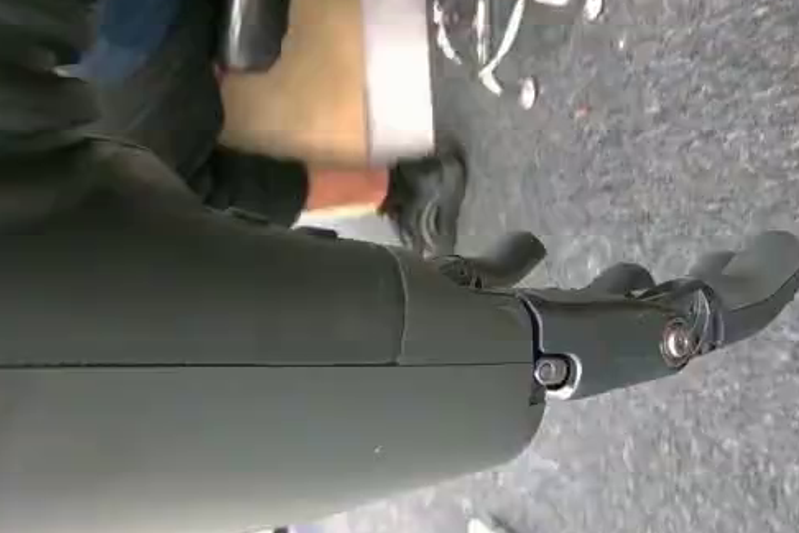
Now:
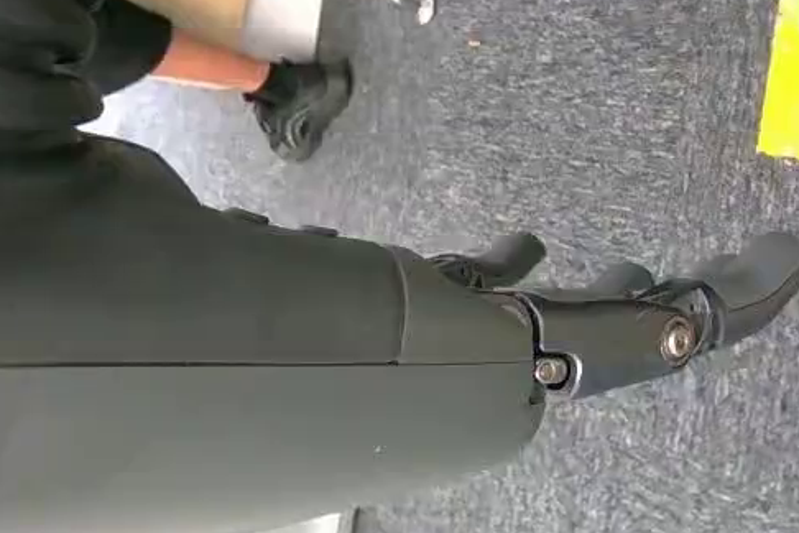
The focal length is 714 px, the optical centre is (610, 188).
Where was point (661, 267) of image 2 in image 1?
out of view
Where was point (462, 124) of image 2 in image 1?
[586, 194]
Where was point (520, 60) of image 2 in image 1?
[629, 117]
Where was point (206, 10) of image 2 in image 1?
[333, 144]
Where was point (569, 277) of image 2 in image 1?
hidden
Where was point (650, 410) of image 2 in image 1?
out of view
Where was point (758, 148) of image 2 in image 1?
out of view
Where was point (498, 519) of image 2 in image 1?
out of view
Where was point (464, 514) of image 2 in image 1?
out of view
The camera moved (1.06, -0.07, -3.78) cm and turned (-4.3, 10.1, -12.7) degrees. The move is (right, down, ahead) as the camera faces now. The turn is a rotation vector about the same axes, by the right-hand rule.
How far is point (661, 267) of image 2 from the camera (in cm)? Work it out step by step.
In image 1: out of view, so can't triangulate
Depth ≈ 83.7 cm
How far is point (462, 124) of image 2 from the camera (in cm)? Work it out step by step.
In image 1: (586, 194)
Lens distortion: small
Corrected for the turn = (586, 194) rotated by (4.3, -10.1, 12.7) degrees = (464, 120)
Parallax in y = 120 - 124 = -4 px, too small to triangulate
Depth ≈ 110.8 cm
